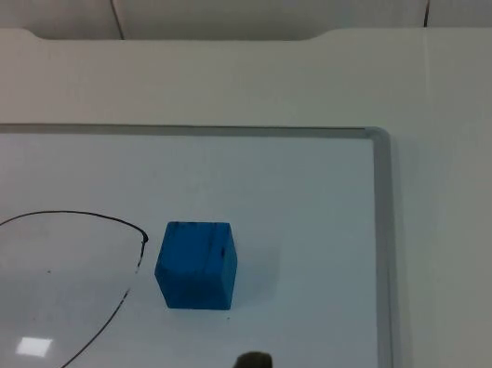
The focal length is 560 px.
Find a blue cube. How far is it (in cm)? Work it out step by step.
Pixel: (196, 265)
Opposite edges: (195, 308), (196, 222)
Span in pixels = sqrt((196 - 195)**2 + (308 - 222)**2) = 86 px
Actual span ~ 6.8 cm
Depth = focal length * actual span / span in pixels = 560 * 6.8 / 86 = 44.3 cm
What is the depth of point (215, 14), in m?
0.741
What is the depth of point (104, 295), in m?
0.461
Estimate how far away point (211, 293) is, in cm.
42.8
